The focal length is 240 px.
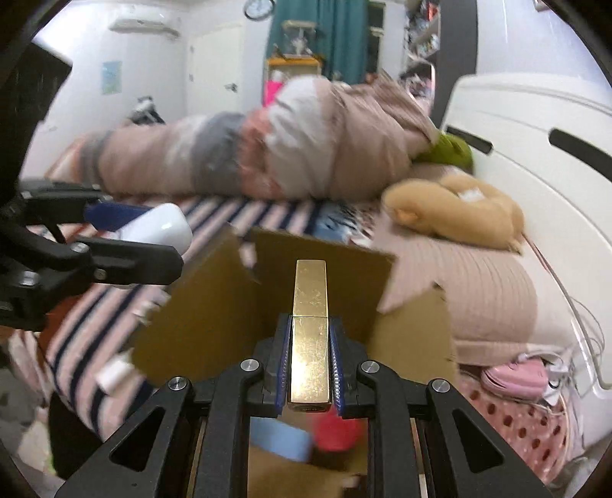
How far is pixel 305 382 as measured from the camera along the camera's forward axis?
0.284 ft

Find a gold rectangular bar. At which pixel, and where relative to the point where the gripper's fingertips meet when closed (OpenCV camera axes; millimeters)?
[310,333], offset (1, -3, -24)

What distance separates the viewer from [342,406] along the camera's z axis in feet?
0.214

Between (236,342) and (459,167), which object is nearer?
(236,342)

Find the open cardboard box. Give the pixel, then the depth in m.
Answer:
(214, 307), 0.194 m

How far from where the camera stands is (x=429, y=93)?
1306mm

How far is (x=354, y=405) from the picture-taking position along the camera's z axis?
6.5 cm

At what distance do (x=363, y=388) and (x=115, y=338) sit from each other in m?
0.388

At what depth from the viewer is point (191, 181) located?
1.972 ft

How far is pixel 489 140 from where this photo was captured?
1.944 ft

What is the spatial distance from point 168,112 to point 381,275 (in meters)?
3.521

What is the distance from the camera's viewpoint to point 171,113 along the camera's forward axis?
93.60 inches

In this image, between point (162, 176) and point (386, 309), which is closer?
point (386, 309)

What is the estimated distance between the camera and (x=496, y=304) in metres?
0.239

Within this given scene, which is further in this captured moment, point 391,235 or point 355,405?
point 391,235

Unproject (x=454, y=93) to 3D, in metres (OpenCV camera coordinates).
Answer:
(0.827, -0.932, 0.852)

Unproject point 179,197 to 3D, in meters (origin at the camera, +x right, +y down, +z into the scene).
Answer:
(-0.398, -0.201, 0.649)

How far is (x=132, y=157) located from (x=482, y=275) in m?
0.908

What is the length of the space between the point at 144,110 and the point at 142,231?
270.8 cm
